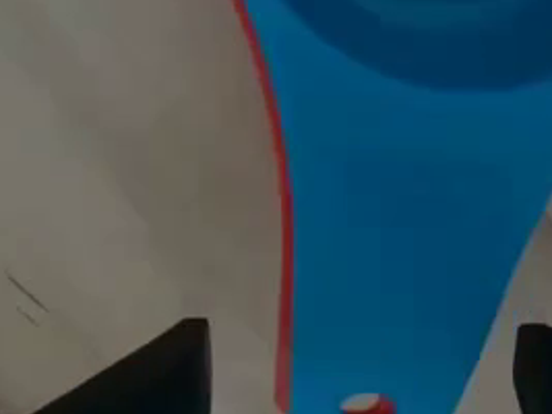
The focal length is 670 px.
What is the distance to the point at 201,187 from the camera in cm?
14.6

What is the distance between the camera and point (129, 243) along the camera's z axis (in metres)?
0.150

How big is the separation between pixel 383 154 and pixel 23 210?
93 mm

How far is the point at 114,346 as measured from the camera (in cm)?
15.6

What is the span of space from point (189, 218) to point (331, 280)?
0.056m

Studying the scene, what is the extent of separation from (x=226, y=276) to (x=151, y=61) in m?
0.048

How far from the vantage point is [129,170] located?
146 mm

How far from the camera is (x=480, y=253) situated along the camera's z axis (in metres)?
0.095

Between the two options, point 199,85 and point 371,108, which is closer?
point 371,108

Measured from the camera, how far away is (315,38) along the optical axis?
0.082 metres

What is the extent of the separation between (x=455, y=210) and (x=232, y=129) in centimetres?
6.4

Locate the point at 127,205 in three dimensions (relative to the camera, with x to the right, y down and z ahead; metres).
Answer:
(-0.032, 0.000, 0.148)

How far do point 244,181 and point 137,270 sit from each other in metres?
0.032

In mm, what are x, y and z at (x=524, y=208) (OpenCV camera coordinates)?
(34, 0, 91)

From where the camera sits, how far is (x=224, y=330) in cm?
15.3

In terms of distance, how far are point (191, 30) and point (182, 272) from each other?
0.052 meters

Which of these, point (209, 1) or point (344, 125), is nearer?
point (344, 125)

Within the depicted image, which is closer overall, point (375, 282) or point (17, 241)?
point (375, 282)

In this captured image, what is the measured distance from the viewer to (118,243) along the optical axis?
0.150 m

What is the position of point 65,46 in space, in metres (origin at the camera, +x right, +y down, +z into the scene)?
(-0.043, -0.033, 0.141)

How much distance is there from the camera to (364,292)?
3.94 inches
